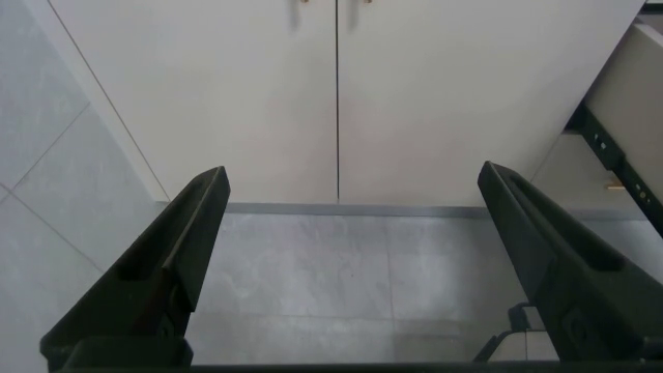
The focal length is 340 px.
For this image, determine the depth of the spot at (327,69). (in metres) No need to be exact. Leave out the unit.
0.51
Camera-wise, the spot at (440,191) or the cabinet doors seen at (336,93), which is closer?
cabinet doors seen at (336,93)
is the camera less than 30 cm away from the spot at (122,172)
No
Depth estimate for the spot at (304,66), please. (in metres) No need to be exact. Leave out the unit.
0.51
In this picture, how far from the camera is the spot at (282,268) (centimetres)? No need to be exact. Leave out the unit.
76
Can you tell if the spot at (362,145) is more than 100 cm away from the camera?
No
